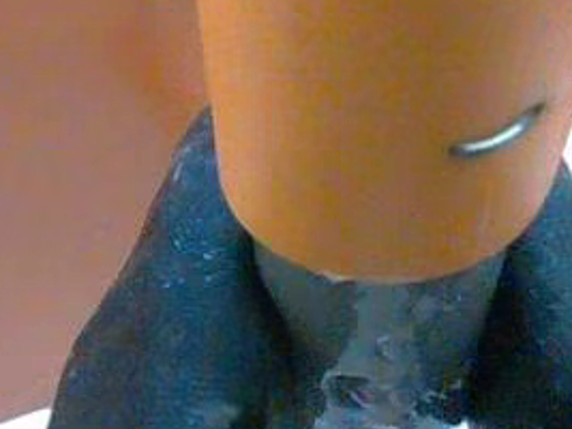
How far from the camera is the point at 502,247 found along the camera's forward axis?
0.07 meters

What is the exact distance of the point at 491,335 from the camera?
73 mm

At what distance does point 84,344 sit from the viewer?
0.07 meters

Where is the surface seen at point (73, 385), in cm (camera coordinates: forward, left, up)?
(6.4, 1.5, -1.2)

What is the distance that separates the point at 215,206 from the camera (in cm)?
7.1

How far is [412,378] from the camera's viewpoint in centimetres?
7.4

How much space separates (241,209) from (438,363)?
21 millimetres

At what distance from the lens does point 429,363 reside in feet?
0.24

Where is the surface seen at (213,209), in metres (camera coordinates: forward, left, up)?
(0.070, 0.006, 0.001)

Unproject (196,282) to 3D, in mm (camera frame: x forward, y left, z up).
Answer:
(65, 7, -5)

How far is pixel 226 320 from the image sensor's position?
0.06 metres

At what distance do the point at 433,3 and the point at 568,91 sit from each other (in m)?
0.01

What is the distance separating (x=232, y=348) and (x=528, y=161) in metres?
0.03

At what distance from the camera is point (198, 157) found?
0.249ft

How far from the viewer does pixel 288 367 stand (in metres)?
0.07
